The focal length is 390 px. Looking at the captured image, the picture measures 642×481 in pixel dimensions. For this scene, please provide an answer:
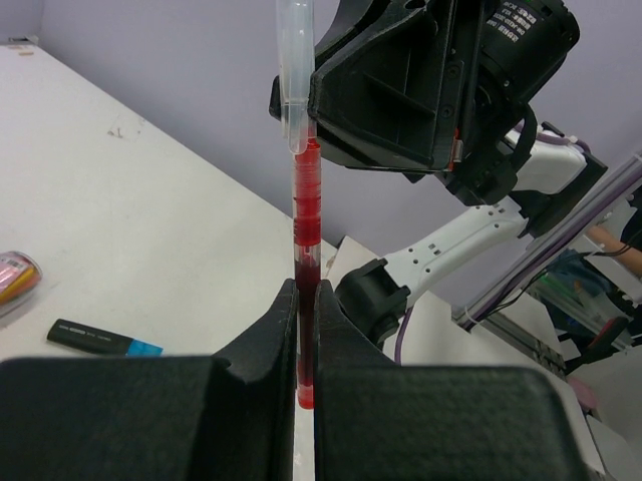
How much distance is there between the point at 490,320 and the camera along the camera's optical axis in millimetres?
903

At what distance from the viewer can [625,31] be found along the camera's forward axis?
1.812 ft

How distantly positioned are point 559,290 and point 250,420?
4.762 ft

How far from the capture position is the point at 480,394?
0.033m

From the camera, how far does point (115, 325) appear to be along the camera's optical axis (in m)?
0.421

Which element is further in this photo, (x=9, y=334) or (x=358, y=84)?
(x=9, y=334)

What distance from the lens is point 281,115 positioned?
0.122m

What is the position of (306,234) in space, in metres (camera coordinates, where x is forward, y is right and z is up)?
(0.131, -0.007, 0.003)

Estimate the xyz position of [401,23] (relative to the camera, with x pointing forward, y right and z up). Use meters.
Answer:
(0.149, 0.029, 0.085)

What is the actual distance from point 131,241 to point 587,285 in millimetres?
1411

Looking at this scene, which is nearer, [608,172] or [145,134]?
[608,172]

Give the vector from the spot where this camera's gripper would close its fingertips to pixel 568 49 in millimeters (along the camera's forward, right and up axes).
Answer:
(95, 160, 147)

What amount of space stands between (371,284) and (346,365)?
0.401m

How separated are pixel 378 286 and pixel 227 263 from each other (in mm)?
238

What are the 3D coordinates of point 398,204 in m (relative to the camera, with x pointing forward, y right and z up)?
(0.755, 0.138, 0.074)

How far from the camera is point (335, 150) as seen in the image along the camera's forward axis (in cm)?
16.7

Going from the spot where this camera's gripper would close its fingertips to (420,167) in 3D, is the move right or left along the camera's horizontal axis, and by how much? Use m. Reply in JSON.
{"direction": "right", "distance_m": 0.050}

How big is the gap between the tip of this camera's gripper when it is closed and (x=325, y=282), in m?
0.013

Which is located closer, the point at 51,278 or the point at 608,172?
the point at 51,278

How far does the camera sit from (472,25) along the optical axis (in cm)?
18.3

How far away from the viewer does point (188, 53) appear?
2.348ft

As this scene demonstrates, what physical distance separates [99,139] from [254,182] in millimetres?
282

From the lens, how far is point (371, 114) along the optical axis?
0.501 ft

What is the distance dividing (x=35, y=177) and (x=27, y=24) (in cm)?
44.8

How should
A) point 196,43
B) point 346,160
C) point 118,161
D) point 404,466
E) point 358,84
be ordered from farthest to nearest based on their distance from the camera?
1. point 196,43
2. point 118,161
3. point 346,160
4. point 358,84
5. point 404,466

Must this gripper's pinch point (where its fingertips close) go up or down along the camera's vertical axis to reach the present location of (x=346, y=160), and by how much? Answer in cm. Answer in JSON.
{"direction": "up", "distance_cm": 6.3}

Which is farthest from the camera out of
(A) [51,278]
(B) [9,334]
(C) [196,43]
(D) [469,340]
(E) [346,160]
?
(D) [469,340]
